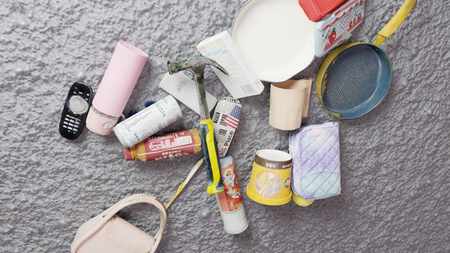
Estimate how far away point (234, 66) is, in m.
0.700
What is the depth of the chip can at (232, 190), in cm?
85.5
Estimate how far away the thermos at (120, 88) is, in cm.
69.3
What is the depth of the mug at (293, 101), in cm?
79.1
